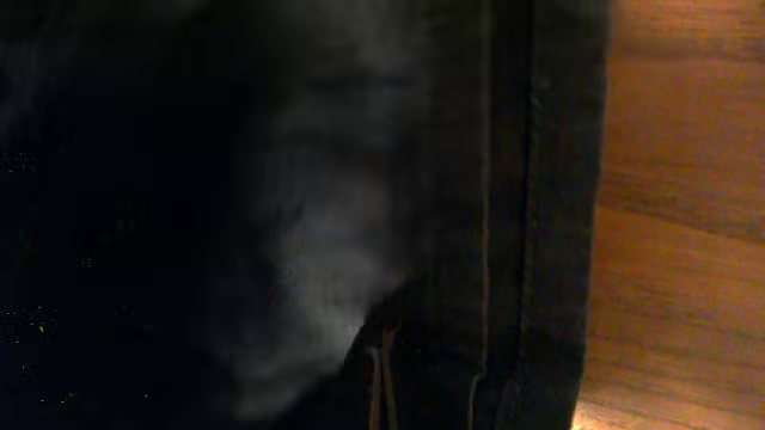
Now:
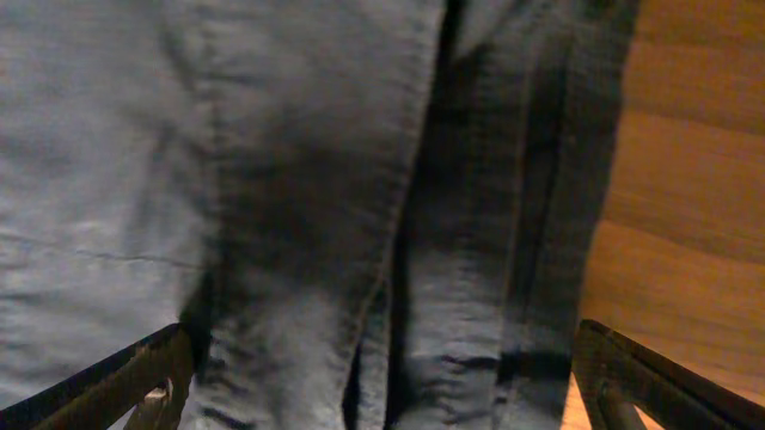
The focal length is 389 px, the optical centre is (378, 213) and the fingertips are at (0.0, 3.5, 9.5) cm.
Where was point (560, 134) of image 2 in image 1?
[530, 79]
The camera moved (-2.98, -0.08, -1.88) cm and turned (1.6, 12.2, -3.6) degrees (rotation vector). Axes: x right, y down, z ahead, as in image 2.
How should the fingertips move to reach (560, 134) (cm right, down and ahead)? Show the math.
Same point in image 1: (530, 79)
Lens distortion: small
Without the rotation = (530, 79) rotated by (-1.6, -12.2, 3.6) degrees = (447, 105)
Disparity in x = 447 - 560 = -113 px
Pixels from centre = 447 - 378 = 69 px
Depth = (focal length * move right - pixels from centre * move ahead) / disparity = (389 * (-2.98) - 69 * (-1.88)) / (-113) = (-1159.22 - (-129.72)) / (-113) = -1029.5 / (-113) = 9.1 cm
Right of the camera = (x - centre x) * depth / focal length = (560 - 378) * 9.1 / 389 = 4.3 cm
Down from the camera = (y - centre y) * depth / focal length = (134 - 213) * 9.1 / 389 = -1.8 cm
Offset = (right, down, depth) - fingertips = (4.3, -1.8, 9.1) - (0.0, 3.5, 9.5) = (4.3, -5.3, -0.4) cm
Between the fingers? no
